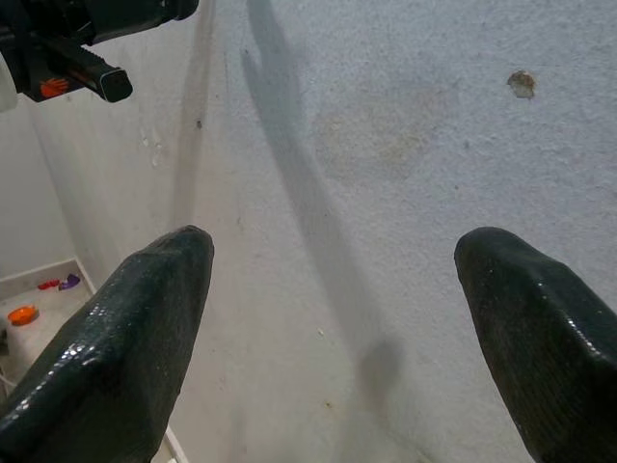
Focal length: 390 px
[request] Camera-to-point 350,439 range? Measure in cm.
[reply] 26.2
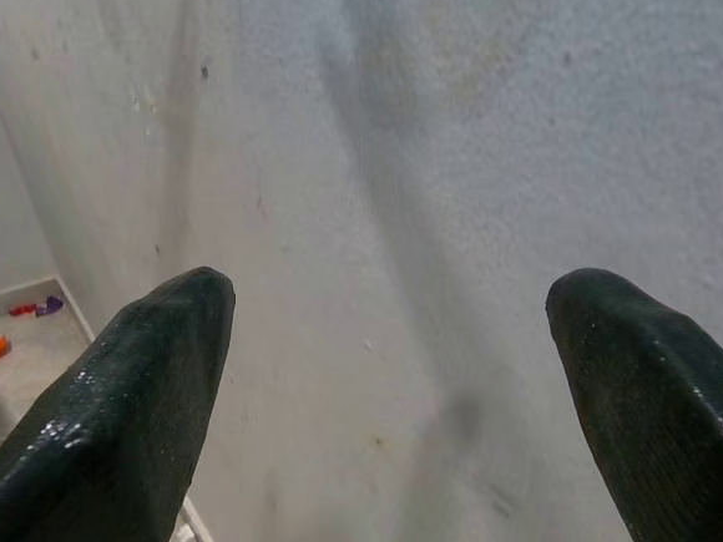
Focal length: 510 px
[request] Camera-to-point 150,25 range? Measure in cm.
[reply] 33.9
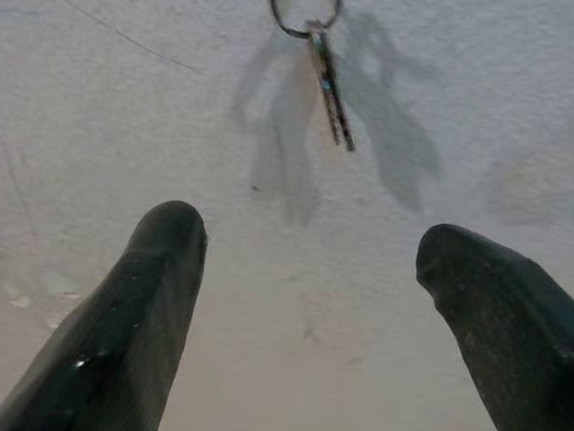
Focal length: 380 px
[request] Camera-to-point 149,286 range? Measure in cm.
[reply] 6.7
